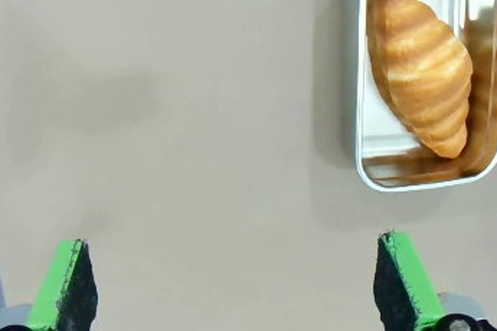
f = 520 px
[request] what depth is the croissant at pixel <419, 64> at
1. 250 millimetres
2. 531 millimetres
3. 364 millimetres
[reply] 3. 364 millimetres
[request] i wonder if the croissant at pixel <419, 64> is wider than 100 millimetres
1. Yes
2. No
[reply] 2. No
